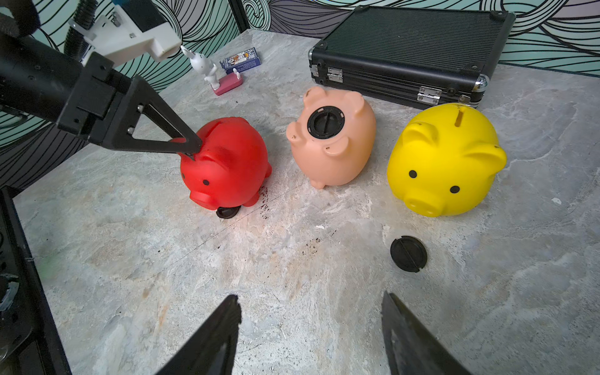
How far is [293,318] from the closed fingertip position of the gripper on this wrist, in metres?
0.159

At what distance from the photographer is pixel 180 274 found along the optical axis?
0.279 meters

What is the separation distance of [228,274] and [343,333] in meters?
0.150

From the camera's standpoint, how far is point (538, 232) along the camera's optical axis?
0.230 metres

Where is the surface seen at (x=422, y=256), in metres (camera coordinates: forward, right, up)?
(0.236, 0.132, -0.075)

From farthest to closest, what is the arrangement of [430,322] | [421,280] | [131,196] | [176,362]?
1. [131,196]
2. [421,280]
3. [430,322]
4. [176,362]

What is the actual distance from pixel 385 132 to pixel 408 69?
94 millimetres

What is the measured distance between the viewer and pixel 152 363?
0.754ft

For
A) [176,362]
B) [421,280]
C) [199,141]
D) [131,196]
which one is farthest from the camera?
[131,196]

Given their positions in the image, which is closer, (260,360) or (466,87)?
(260,360)

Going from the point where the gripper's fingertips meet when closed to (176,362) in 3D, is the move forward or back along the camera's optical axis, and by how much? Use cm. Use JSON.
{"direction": "back", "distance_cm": 3.3}

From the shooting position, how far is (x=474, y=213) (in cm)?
25.3

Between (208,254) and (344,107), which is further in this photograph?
(208,254)

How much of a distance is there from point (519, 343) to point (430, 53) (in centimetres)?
35.9

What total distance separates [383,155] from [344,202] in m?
0.096

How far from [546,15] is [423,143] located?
0.389 m

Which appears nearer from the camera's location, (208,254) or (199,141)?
(199,141)

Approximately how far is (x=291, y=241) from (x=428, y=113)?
0.688 feet

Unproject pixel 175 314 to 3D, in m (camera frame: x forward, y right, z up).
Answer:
(0.253, -0.156, -0.145)

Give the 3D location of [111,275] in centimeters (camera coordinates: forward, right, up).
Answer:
(29.6, -27.3, -11.9)

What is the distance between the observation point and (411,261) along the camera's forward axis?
236 mm

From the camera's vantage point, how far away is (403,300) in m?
0.220

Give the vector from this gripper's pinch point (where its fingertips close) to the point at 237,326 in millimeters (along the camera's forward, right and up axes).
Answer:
(1, -32, -9)

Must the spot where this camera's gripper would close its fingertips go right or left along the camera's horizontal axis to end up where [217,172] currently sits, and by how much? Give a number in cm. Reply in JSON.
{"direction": "left", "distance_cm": 10.5}

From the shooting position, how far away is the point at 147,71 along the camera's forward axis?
58.8cm

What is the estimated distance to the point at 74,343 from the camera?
0.843 ft

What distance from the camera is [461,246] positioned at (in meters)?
0.238
